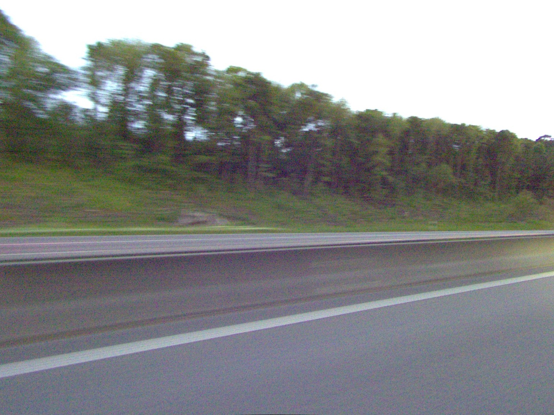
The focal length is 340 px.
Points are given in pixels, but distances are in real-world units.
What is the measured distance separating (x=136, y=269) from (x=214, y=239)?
14.7 metres

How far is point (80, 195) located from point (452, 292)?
151 feet

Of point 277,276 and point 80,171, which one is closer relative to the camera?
point 277,276

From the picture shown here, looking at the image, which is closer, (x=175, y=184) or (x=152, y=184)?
(x=152, y=184)

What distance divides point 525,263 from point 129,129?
66084mm

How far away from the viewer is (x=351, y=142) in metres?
76.1

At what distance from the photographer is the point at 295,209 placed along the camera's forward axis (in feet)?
196

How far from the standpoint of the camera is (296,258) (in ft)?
18.5

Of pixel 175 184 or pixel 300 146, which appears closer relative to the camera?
pixel 175 184

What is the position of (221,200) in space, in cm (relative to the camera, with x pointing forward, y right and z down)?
(5570, -907, -112)

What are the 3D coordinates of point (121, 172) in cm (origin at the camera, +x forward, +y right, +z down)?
(5194, -2370, -517)

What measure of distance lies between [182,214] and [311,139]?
33393 millimetres

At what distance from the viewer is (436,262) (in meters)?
7.60

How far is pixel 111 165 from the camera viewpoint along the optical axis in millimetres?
54282

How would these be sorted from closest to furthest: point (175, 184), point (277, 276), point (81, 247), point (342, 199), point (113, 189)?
point (277, 276) → point (81, 247) → point (113, 189) → point (175, 184) → point (342, 199)

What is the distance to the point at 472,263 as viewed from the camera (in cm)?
819

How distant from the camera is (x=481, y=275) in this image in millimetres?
8058

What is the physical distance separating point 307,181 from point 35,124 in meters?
46.0

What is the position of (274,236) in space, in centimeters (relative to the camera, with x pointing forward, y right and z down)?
(2241, -15, 181)

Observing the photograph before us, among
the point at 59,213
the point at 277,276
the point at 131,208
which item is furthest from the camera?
the point at 131,208

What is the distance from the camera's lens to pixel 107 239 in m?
17.7

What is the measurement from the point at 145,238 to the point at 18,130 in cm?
4742

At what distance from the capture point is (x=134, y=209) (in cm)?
4299
